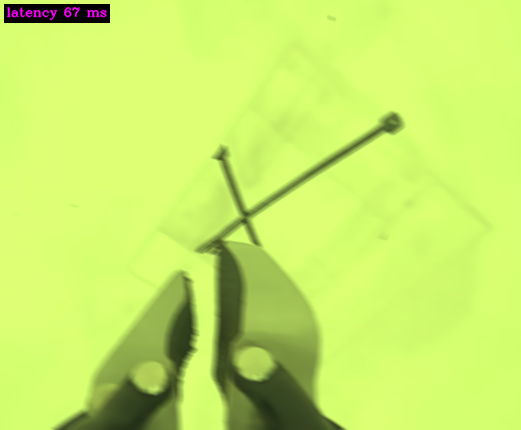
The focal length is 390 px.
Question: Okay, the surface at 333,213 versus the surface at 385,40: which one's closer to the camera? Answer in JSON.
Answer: {"answer": "surface at 385,40"}

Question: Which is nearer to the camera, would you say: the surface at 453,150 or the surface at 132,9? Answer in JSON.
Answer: {"answer": "surface at 132,9"}

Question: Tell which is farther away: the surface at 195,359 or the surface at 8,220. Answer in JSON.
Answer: {"answer": "surface at 195,359"}

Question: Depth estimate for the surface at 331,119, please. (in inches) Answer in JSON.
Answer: {"answer_in": 6.5}

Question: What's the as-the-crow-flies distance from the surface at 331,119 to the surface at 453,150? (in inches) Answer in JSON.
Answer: {"answer_in": 2.1}

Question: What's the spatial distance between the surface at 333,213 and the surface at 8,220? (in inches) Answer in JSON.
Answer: {"answer_in": 6.0}

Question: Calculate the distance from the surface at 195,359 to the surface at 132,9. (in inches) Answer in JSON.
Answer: {"answer_in": 6.6}

